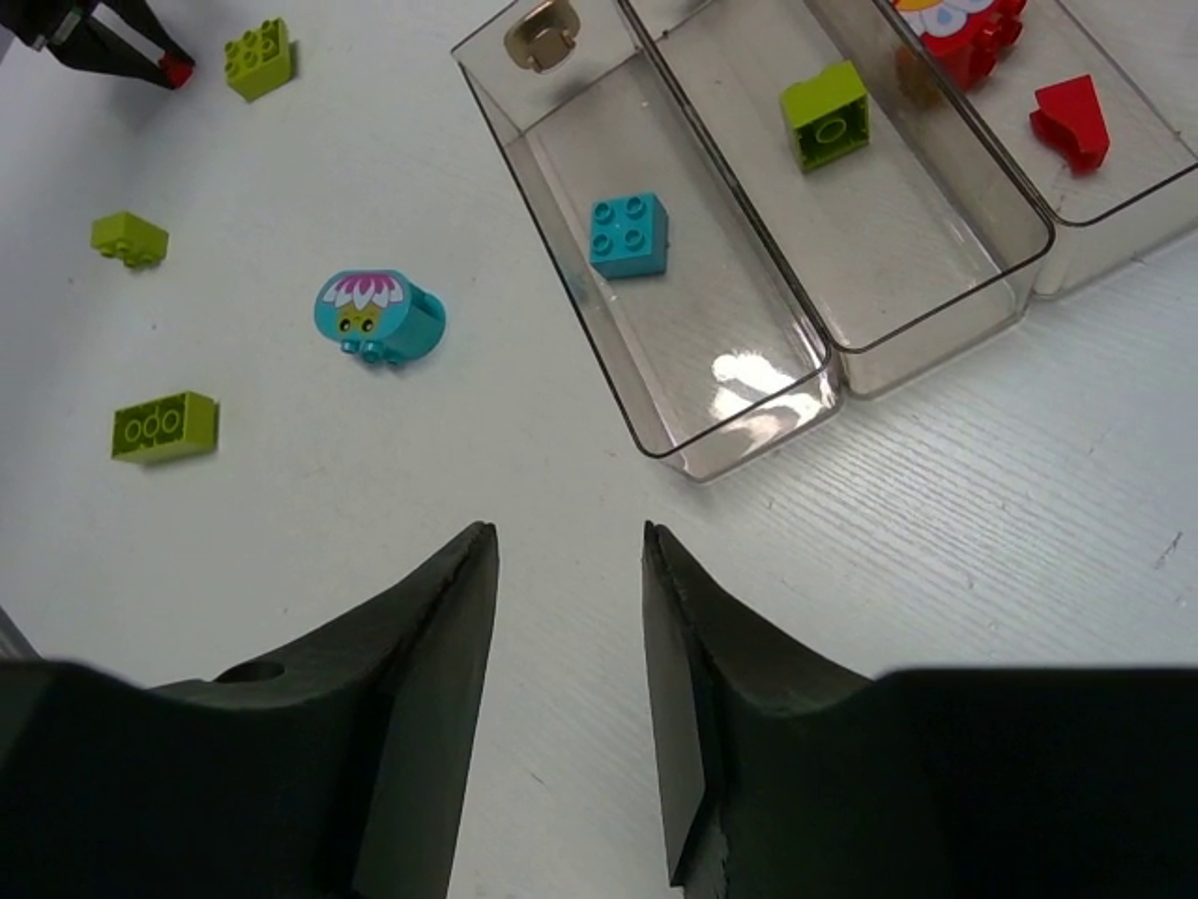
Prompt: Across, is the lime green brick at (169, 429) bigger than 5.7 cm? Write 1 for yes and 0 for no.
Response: 0

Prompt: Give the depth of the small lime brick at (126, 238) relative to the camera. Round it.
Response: Close to 47 cm.

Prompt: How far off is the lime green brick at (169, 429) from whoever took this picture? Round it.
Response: 43 cm or so.

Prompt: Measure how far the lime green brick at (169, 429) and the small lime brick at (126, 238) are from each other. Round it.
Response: I get 14 cm.

